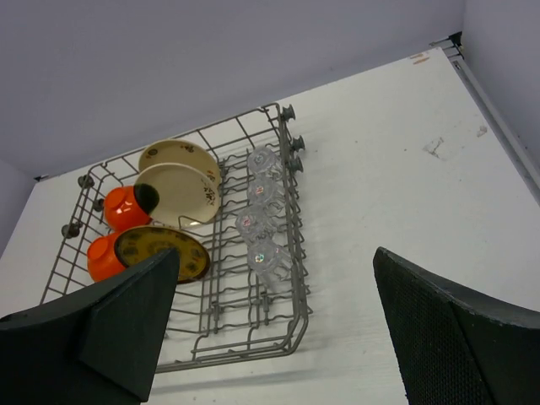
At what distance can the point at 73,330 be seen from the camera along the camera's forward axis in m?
0.075

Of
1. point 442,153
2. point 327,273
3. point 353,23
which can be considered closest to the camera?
point 327,273

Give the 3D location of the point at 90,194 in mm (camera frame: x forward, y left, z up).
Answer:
(825, 466, 33)

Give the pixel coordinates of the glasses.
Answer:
(263, 215)

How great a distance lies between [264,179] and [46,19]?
53.5 centimetres

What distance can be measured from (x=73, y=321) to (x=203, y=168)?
56.8 centimetres

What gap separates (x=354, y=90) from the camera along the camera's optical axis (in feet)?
2.251

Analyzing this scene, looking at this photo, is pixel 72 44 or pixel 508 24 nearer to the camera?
pixel 508 24

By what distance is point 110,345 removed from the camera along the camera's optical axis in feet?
0.297

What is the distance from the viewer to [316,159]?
24.44 inches

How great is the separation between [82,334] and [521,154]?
0.602 m

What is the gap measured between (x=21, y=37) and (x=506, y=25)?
87.9cm

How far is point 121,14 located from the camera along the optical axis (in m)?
0.629

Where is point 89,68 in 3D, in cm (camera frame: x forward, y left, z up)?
(71.3, 40.8, 30.2)

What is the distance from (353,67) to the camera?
743 mm

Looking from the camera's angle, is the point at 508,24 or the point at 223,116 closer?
the point at 508,24

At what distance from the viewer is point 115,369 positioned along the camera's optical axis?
9.3 cm

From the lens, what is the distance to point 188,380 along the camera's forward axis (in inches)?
19.03
